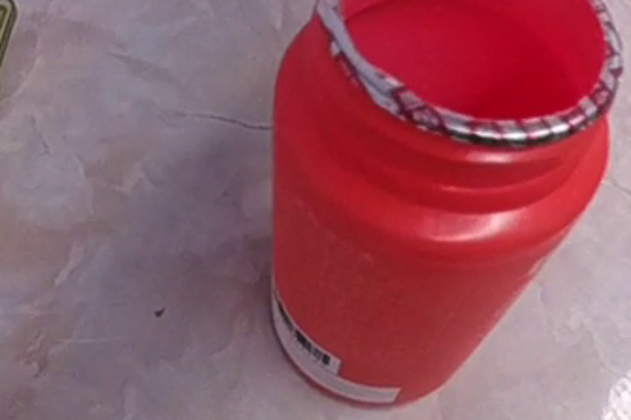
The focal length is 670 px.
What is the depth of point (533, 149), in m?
0.076
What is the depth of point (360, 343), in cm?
11.9
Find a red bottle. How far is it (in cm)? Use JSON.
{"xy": [447, 81], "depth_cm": 10.6}
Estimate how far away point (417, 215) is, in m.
0.084
